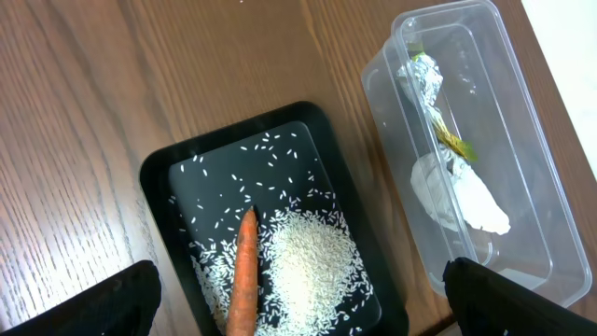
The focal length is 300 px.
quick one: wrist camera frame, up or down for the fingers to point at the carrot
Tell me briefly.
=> Looks like down.
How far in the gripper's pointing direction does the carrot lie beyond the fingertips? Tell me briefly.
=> I'd say 12.9 cm.
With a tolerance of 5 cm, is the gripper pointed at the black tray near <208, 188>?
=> No
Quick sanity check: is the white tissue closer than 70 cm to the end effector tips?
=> Yes
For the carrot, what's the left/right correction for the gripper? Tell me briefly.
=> I'd say 5.3 cm to the left.
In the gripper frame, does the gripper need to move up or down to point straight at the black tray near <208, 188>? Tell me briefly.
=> The gripper should go down.
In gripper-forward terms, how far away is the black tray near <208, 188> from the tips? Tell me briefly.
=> 19.7 cm more.
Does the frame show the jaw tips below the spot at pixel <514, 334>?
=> No.
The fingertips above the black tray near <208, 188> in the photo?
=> No.
